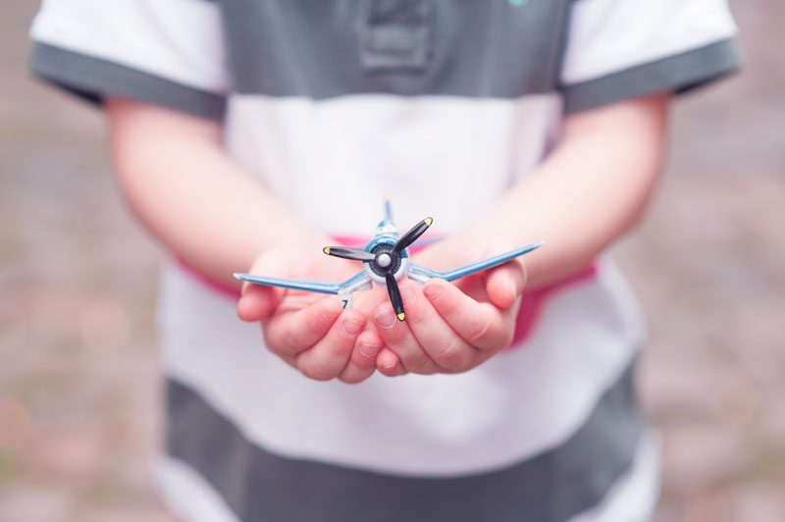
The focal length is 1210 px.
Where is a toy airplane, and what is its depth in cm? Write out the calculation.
Position in the image: (385, 265)
Edges: (237, 277), (541, 244)
Apparent span = √((541 − 237)² + (277 − 244)²) = 306 px
Physical span ≈ 11.3 cm
Depth = focal length × physical span / apparent span = 1210 × 11.3 / 306 = 44.7 cm
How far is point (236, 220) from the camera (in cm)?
52.1
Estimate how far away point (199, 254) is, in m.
0.53
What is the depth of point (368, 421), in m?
0.55
